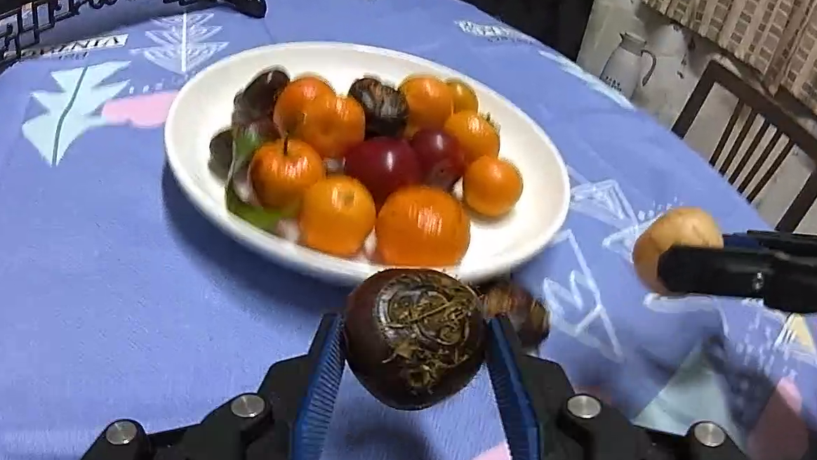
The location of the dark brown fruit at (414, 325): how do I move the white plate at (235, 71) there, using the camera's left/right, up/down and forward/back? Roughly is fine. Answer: Right by 131 mm; down by 134 mm; back by 177 mm
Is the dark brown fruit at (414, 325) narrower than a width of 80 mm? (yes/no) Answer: Yes
